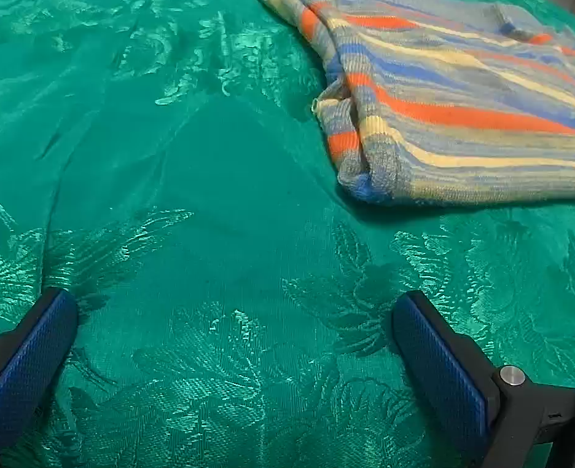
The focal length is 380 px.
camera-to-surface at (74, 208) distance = 10 cm.
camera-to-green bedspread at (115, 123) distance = 13 cm.
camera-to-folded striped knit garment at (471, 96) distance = 16 cm.
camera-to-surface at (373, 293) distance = 10 cm.
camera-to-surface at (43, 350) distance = 7 cm.
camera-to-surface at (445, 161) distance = 13 cm.
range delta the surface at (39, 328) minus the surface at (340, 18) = -10 cm.
